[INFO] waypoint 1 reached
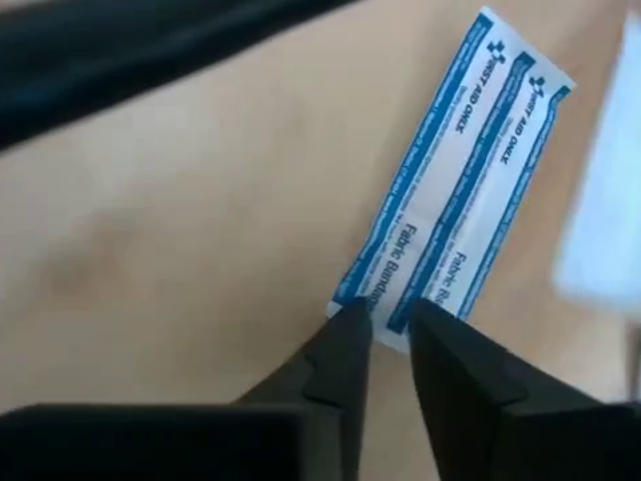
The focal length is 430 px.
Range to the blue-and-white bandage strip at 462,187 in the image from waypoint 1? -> 10.5 centimetres
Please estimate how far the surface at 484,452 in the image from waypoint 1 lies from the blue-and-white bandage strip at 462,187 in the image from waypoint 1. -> 6.4 centimetres
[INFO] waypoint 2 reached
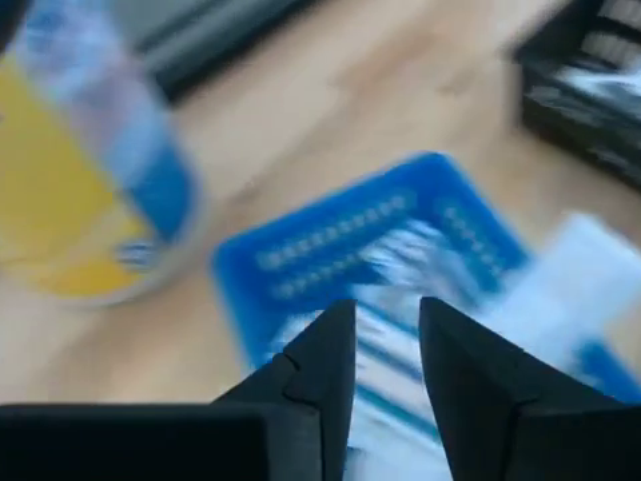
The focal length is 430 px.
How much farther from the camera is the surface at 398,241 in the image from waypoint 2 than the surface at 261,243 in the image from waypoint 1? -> 11.3 centimetres
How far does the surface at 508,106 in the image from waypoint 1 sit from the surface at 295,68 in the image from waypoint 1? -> 5.4 centimetres
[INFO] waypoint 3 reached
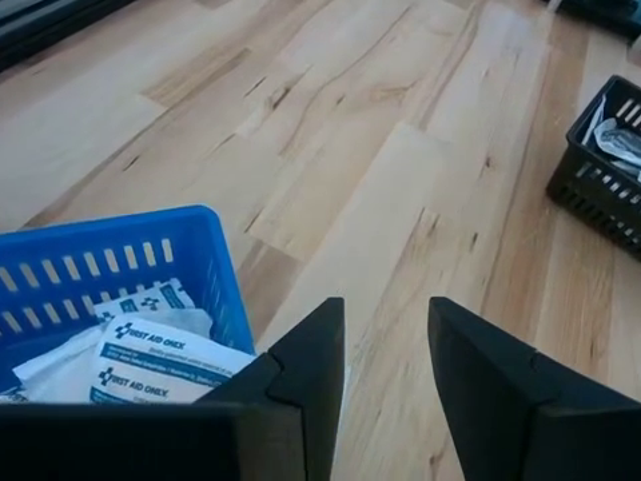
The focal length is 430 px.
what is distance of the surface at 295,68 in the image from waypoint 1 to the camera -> 10.0 centimetres
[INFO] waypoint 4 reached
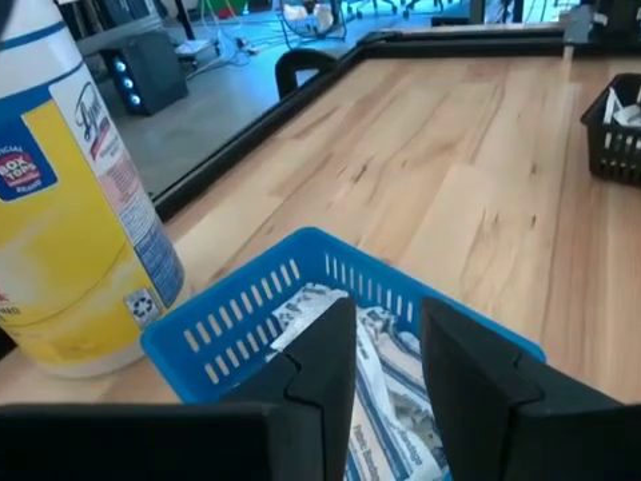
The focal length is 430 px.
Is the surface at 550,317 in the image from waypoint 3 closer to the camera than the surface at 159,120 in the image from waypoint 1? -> No
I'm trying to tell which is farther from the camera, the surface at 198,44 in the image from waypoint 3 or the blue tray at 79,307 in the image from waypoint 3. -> The surface at 198,44 in the image from waypoint 3
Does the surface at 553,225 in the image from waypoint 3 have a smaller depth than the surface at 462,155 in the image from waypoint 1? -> No
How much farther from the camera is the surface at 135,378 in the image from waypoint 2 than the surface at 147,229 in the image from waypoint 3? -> 5.3 centimetres
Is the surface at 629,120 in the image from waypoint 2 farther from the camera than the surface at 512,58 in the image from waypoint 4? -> No
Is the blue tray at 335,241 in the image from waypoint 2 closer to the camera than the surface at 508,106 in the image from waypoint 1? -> No
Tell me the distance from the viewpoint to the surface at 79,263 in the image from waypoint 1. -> 9.2 centimetres
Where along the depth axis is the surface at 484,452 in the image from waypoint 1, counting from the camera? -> 6.0 centimetres
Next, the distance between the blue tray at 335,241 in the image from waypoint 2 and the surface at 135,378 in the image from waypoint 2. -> 12.9 centimetres
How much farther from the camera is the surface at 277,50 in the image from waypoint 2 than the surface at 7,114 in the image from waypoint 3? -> 7.3 centimetres
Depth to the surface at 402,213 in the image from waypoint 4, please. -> 36.4 centimetres
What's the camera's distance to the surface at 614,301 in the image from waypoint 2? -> 17.0 centimetres
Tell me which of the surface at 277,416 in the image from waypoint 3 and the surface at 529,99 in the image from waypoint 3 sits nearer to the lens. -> The surface at 277,416 in the image from waypoint 3
